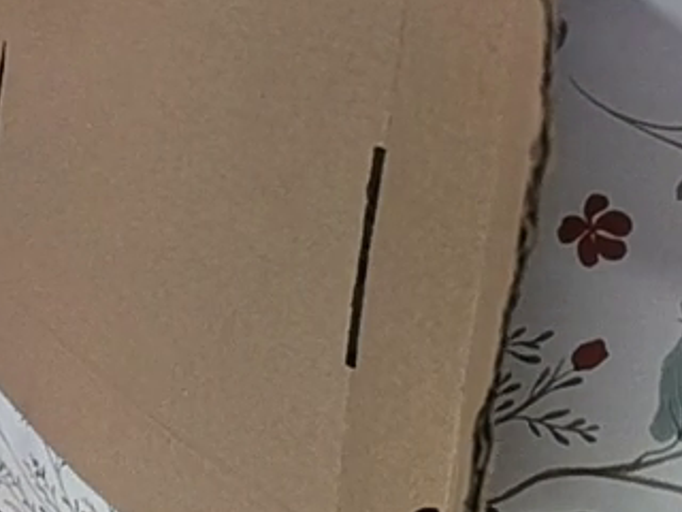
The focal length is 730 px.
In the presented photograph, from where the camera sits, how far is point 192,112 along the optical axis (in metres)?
0.214

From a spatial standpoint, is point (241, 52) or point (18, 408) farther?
point (18, 408)

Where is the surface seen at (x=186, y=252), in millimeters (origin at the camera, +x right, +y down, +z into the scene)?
(-47, 0, 221)

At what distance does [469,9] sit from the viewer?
0.138 m

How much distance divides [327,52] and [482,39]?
0.050m

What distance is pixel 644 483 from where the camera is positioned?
0.155 metres

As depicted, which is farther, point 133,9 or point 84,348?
point 84,348

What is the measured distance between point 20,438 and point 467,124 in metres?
0.317

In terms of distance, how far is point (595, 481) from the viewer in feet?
0.534

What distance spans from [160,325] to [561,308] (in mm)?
130

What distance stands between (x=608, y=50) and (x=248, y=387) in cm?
13.2

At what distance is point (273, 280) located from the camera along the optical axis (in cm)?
19.3

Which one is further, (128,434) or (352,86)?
(128,434)

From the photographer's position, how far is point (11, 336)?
328 mm

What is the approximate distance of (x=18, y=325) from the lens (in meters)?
0.322

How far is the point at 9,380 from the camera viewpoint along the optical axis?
336 mm

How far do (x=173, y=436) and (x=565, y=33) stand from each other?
0.573 feet

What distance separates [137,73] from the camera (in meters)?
0.236

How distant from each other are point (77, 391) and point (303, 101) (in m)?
0.171

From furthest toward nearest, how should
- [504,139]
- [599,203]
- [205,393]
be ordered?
[205,393] → [599,203] → [504,139]

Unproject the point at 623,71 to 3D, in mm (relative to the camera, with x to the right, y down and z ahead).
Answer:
(64, -41, 152)

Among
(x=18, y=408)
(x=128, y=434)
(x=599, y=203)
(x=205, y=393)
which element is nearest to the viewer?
(x=599, y=203)

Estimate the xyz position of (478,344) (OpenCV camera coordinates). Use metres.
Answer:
(0.026, 0.017, 0.136)
